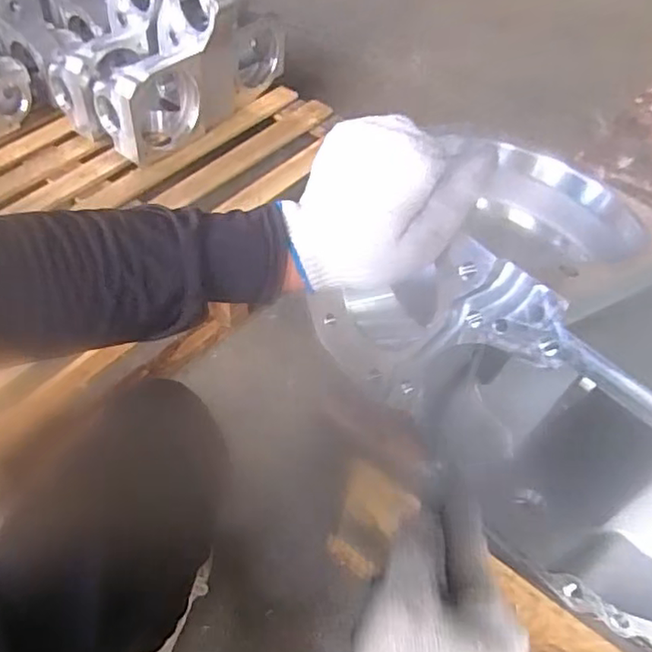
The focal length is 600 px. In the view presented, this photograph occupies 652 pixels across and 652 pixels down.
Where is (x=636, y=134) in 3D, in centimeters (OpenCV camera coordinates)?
(33.3, -20.5, 76.7)

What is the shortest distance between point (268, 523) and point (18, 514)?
15.82 inches

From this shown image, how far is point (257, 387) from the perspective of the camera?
1.106 meters

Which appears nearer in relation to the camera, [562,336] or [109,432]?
[562,336]

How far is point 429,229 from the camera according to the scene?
35.7 cm

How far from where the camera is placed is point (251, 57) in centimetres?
141.9

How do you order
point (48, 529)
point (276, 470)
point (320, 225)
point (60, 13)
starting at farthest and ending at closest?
1. point (60, 13)
2. point (276, 470)
3. point (48, 529)
4. point (320, 225)

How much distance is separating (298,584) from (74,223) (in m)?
0.739

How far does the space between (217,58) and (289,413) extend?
0.755 meters

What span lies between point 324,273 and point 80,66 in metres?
1.085

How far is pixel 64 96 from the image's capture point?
1.267 m

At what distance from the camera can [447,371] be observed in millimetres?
447

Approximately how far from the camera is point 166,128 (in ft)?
4.362

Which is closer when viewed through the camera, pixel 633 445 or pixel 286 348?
pixel 633 445

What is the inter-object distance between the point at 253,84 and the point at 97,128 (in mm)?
367

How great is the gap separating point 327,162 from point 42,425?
731 mm

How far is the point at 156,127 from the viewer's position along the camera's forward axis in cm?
133.0

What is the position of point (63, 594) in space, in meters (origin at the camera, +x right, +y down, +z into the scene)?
(-0.394, 0.406, 0.821)

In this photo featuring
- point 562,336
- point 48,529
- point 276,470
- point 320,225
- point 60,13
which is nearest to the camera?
point 562,336

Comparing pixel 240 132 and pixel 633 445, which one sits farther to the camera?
pixel 240 132

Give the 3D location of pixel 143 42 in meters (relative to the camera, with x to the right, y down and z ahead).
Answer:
(-0.384, -0.581, 1.258)

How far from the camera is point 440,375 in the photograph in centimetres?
44.9

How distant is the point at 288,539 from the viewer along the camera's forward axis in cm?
95.5
